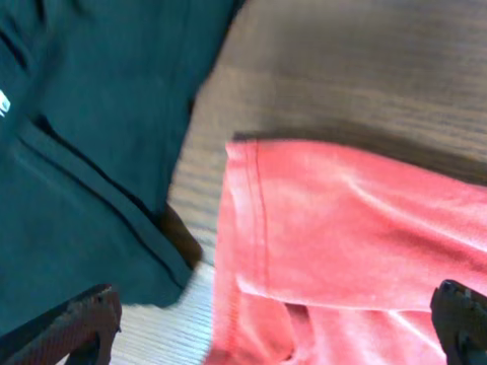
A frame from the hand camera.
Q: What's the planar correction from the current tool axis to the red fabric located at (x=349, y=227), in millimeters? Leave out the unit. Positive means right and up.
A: [44, -37]
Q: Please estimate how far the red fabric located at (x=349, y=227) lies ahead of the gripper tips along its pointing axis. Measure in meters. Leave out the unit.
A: 0.093
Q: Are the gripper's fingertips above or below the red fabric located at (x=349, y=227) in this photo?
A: below
